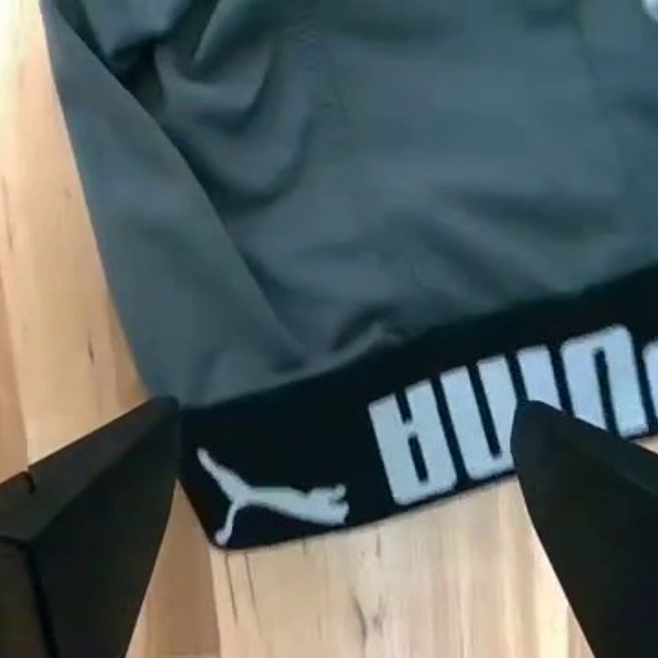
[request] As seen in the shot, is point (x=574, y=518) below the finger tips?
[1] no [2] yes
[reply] [2] yes
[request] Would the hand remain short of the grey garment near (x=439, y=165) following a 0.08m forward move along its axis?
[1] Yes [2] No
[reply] [2] No
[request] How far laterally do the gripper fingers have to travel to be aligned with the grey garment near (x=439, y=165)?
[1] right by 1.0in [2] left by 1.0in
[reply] [1] right by 1.0in
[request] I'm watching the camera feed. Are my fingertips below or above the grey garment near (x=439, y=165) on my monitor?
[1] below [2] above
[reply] [1] below
